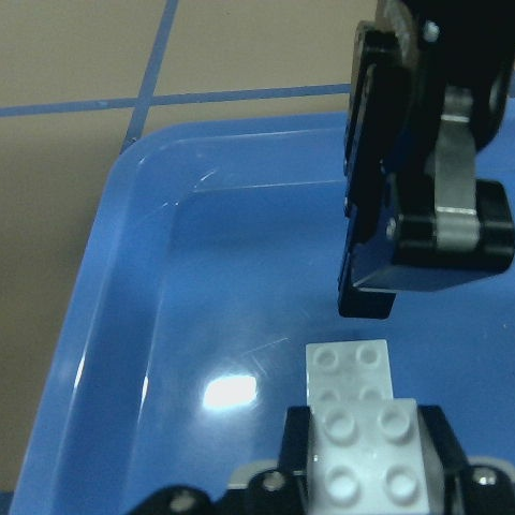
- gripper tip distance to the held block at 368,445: 20 mm
